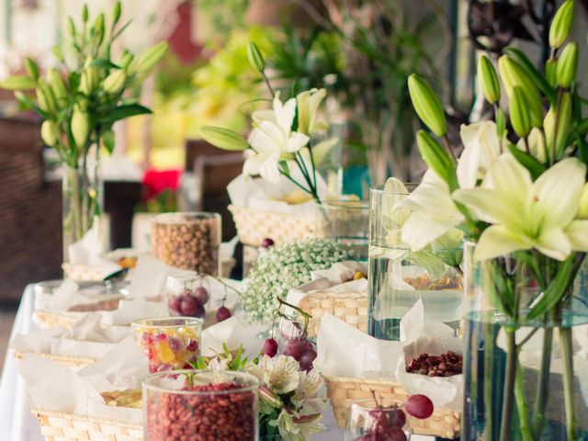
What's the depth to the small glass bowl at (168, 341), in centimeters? 191.0 centimeters.
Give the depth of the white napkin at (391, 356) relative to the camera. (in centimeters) 184.7 centimeters.
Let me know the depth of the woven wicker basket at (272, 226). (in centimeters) 266.8 centimeters.
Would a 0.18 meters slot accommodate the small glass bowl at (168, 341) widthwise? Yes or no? Yes.
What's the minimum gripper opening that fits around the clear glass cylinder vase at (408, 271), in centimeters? 12.3 centimeters.
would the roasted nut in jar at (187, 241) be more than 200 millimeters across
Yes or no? No.
